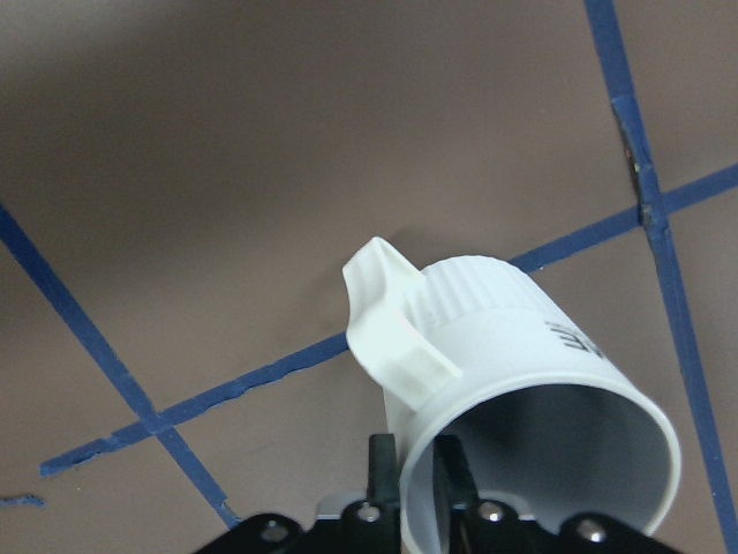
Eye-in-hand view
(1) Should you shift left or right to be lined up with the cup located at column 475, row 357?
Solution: right
